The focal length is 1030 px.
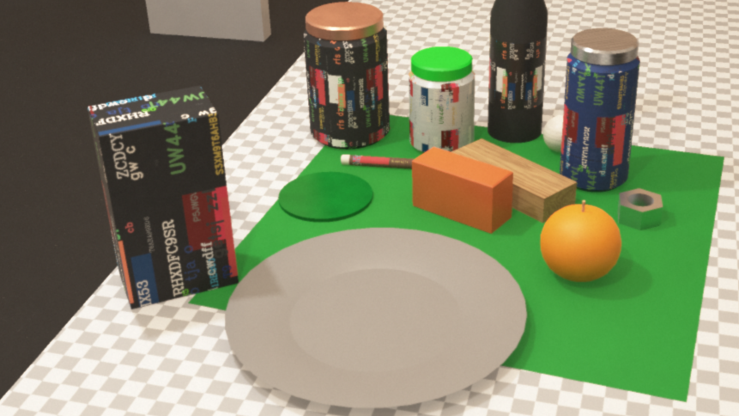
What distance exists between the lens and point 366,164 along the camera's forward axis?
3.558 feet

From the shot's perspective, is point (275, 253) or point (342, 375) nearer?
point (342, 375)

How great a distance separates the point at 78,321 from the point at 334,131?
0.363m

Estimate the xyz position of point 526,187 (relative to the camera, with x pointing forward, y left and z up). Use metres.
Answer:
(0.985, -0.150, 0.019)

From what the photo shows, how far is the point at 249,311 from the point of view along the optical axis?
0.854 metres

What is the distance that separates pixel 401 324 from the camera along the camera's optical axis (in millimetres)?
844

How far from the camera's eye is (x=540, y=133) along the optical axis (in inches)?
44.70

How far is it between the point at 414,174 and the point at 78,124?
2.030 meters

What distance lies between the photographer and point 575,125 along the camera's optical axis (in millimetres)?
996

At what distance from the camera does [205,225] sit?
0.870 metres

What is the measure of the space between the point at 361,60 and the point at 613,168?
279 mm

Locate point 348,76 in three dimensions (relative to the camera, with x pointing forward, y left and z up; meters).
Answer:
(1.075, 0.021, 0.137)

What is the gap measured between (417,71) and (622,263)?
0.977 feet

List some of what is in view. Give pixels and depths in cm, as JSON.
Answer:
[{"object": "plate", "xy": [375, 317], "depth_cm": 85.3}, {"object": "nut", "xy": [639, 209], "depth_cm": 95.5}, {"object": "coaster", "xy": [325, 197], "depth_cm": 102.9}, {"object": "block", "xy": [529, 180], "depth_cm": 99.6}]

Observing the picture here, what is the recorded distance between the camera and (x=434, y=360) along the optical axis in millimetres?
800

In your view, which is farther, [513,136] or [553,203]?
[513,136]

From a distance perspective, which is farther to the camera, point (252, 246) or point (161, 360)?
point (252, 246)

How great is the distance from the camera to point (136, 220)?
844 millimetres
